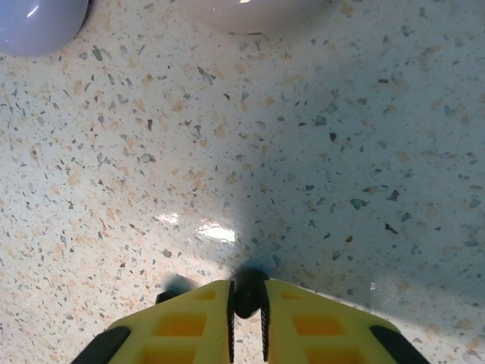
Which direction, right or left, takes the gripper farther from the lavender round case at pixel (x=30, y=23)?
Answer:
Right.
In image coordinates, is the small black earbud at pixel (x=248, y=291) located right or left of the lavender round case at pixel (x=30, y=23)?
Answer:
Right.
The lavender round case at pixel (x=30, y=23) won't move. To reach it, does the small black earbud at pixel (x=248, y=291) go up or down in the image?
Answer:
Up.
